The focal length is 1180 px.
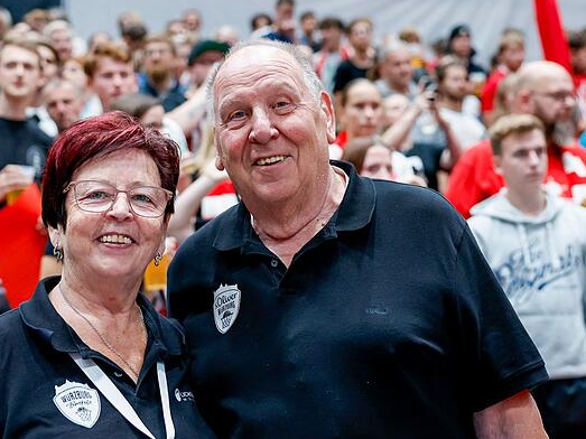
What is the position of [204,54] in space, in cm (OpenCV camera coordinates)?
(-59, -110, 788)

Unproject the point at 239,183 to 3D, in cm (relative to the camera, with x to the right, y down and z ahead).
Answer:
(-12, -8, 273)

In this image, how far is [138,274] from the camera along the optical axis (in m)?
2.70

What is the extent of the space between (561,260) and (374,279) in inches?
93.3

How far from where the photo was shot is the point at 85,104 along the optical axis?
781 centimetres

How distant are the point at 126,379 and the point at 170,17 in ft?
37.6

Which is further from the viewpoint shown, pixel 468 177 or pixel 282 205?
pixel 468 177

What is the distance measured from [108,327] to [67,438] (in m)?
0.32

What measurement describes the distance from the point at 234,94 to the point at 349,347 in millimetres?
634

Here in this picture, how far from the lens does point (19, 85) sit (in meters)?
5.35

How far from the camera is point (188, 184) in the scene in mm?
5789

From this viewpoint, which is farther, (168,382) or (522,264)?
(522,264)

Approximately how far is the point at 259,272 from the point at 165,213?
0.26m

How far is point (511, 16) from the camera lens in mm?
14341

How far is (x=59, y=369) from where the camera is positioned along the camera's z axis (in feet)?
8.18

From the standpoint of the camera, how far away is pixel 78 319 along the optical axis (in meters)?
2.62

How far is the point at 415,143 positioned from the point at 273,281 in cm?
536

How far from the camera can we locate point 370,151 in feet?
16.5

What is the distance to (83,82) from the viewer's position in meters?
8.03

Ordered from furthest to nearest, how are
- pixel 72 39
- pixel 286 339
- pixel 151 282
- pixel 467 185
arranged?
1. pixel 72 39
2. pixel 467 185
3. pixel 151 282
4. pixel 286 339

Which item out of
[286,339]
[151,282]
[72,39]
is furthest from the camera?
[72,39]

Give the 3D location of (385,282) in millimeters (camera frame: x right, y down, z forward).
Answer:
(202, 138, 2580)

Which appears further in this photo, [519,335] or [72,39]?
[72,39]
